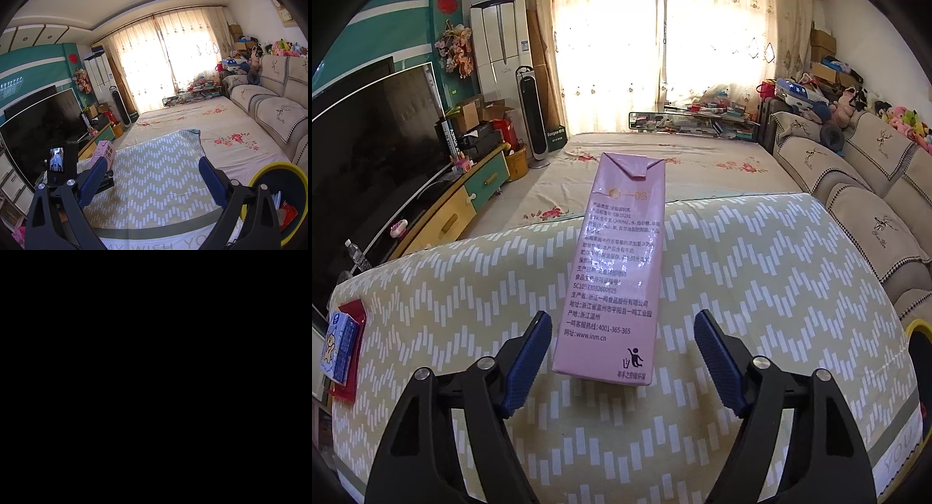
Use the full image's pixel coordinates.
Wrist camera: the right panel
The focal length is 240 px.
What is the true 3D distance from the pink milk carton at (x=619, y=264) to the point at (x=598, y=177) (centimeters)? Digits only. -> 5.2
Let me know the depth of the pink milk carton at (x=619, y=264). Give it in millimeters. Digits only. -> 101
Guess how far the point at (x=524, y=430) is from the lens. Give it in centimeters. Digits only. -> 9.7
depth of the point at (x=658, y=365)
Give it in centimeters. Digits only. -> 12.1
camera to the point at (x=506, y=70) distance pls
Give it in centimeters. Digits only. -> 143.8
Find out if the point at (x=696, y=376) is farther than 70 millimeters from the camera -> yes
